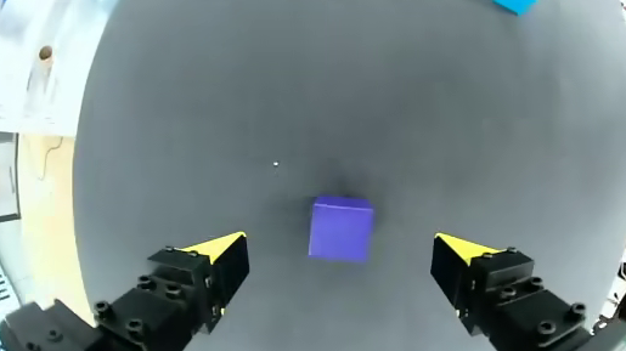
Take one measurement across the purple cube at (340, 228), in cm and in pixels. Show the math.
True span ≈ 3.0 cm
Endpoints: (312, 225), (370, 232)
Span in pixels = sqrt((370 - 312)^2 + (232 - 225)^2) = 58 px
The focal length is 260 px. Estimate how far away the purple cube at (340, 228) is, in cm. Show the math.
Distance = focal length * true span / span in pixels = 260 * 3.0 / 58 = 13.4 cm
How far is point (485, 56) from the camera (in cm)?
16.0
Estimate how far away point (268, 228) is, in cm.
15.5
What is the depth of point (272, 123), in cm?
15.8
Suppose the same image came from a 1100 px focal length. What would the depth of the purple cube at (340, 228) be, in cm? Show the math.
Distance = focal length * true span / span in pixels = 1100 * 3.0 / 58 = 56.9 cm
